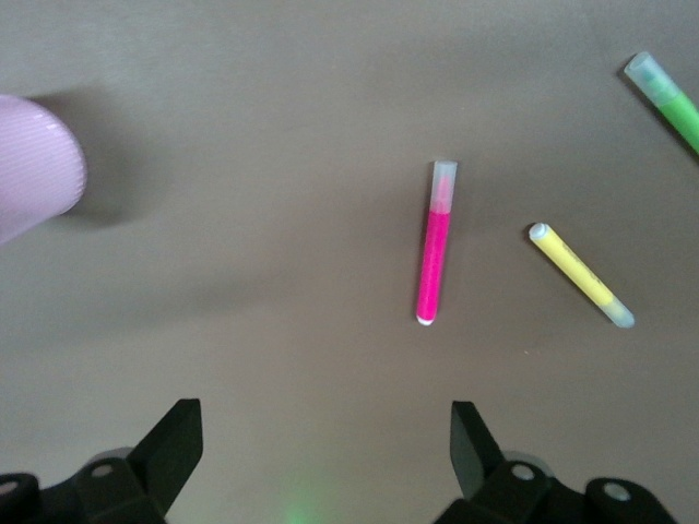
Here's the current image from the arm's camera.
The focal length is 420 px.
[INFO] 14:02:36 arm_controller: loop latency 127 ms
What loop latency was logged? 127 ms
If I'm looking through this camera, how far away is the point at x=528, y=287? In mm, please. Approx. 350 mm.
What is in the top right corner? A green marker
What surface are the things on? A plain grey surface
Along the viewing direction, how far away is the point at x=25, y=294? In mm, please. Approx. 333 mm.
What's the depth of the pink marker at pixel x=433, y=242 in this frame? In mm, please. Approx. 319 mm.
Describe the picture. Pink, yellow and green markers lie on a plain grey surface, with a ridged light purple object at the left and black gripper fingers at the bottom.
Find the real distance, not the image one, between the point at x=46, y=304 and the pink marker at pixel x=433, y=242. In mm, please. Approx. 312 mm.
